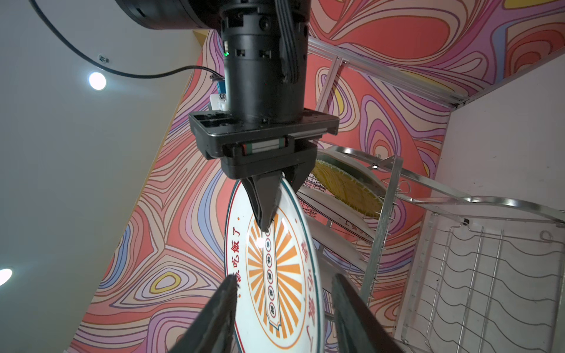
### Find the left/right offset of the white plate at (x=279, y=311) relative to the tips of the gripper. [centimetres]
Something like 0.3 cm to the left.

### if the hand moves 5.7 cm straight ahead, does it still fall short of the white plate at (x=279, y=311)
Yes or no?
No

### For the gripper to line up with the white plate at (x=279, y=311), what vertical move in the gripper's own frame is needed in centimetres?
It's 7.9 cm down.

